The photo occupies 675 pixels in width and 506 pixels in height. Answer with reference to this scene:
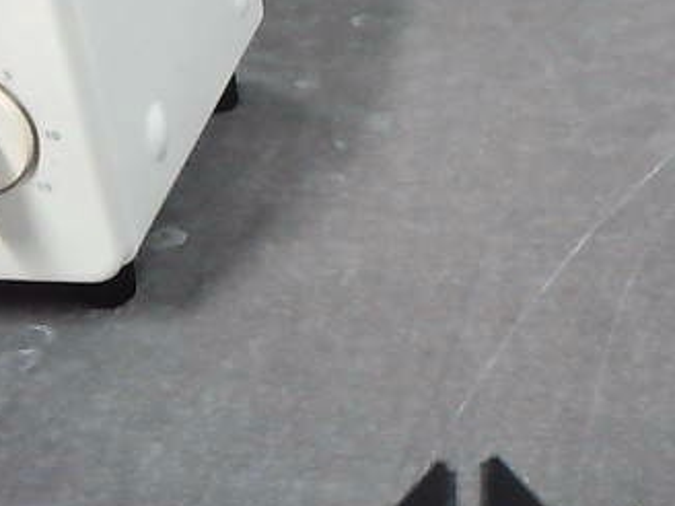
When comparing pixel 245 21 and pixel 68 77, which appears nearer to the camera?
pixel 68 77

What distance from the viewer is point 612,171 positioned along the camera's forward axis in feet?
1.227

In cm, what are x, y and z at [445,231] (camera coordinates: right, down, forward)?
(4.1, -0.8, 34.8)

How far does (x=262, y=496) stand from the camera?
9.99 inches

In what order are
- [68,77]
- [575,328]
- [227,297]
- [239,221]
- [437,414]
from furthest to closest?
[239,221] > [227,297] > [575,328] > [437,414] > [68,77]

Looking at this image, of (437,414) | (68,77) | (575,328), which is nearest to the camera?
(68,77)

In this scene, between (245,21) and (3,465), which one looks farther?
(245,21)

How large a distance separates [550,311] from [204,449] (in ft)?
0.394

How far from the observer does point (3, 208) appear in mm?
278

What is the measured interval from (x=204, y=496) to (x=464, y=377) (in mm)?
84

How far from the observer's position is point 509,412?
271mm

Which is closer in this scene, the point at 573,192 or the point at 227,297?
the point at 227,297

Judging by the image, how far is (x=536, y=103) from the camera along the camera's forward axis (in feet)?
1.402

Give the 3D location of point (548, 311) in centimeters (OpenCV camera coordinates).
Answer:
(7.1, 2.0, 30.6)

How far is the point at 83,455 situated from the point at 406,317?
10.6 centimetres

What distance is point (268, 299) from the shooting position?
1.057 feet

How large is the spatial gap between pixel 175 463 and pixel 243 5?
214 mm

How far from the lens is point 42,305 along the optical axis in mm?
327

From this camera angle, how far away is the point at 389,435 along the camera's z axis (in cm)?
26.7

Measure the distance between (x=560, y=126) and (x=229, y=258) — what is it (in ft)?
0.537

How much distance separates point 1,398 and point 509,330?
0.512 feet

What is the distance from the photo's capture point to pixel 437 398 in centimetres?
27.8

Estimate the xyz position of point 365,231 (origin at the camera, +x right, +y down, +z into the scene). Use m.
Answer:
(0.010, -0.008, 0.351)
